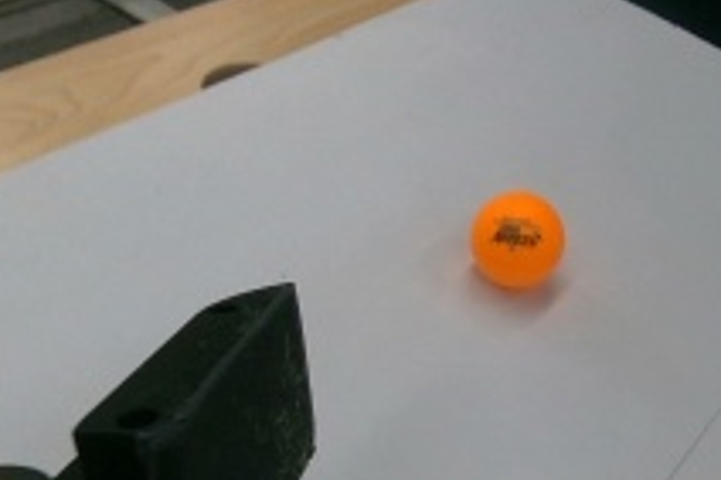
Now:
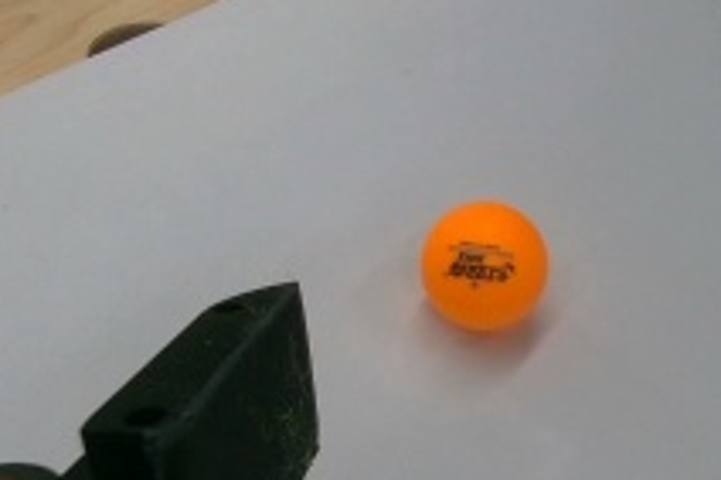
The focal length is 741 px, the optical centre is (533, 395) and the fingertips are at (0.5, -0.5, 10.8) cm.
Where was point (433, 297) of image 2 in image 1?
[479, 260]
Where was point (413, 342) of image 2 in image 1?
[459, 296]
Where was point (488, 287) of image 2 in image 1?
[521, 251]
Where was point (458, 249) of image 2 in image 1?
[501, 222]
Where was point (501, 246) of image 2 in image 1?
[532, 221]
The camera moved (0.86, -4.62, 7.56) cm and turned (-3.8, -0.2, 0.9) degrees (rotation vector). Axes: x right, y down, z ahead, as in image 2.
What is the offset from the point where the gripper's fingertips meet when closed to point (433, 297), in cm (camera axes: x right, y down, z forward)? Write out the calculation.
Same point in image 1: (479, 260)
Lens distortion: small
Without the rotation = (479, 260) rotated by (3.8, 0.2, -0.9) degrees = (478, 209)
Disparity in y = 209 - 297 = -88 px
Pixels from centre = 209 - 395 = -186 px
Depth = (focal length * move down - pixels from centre * move ahead) / disparity = (741 * (-4.62) - (-186) * 7.56) / (-88) = (-3423.42 - (-1406.16)) / (-88) = -2017.26 / (-88) = 22.9 cm
Right of the camera = (x - centre x) * depth / focal length = (433 - 533) * 22.9 / 741 = -3.1 cm
Down from the camera = (y - centre y) * depth / focal length = (297 - 395) * 22.9 / 741 = -3.0 cm
From the fingertips = (right, down, depth) - fingertips = (-3.1, -3.0, 22.9) - (0.5, -0.5, 10.8) = (-3.6, -2.5, 12.1) cm
If I closed now, would that point be between the fingertips? no
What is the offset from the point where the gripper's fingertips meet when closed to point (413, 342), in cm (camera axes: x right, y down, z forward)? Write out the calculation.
Same point in image 1: (459, 296)
Lens distortion: small
Without the rotation = (459, 296) rotated by (3.8, 0.2, -0.9) degrees = (459, 247)
Disparity in y = 247 - 342 = -95 px
Pixels from centre = 247 - 395 = -148 px
Depth = (focal length * move down - pixels from centre * move ahead) / disparity = (741 * (-4.62) - (-148) * 7.56) / (-95) = (-3423.42 - (-1118.88)) / (-95) = -2304.54 / (-95) = 24.3 cm
Right of the camera = (x - centre x) * depth / focal length = (413 - 533) * 24.3 / 741 = -3.9 cm
Down from the camera = (y - centre y) * depth / focal length = (342 - 395) * 24.3 / 741 = -1.7 cm
From the fingertips = (right, down, depth) - fingertips = (-3.9, -1.7, 24.3) - (0.5, -0.5, 10.8) = (-4.4, -1.2, 13.5) cm
If I closed now, would that point be between the fingertips? no
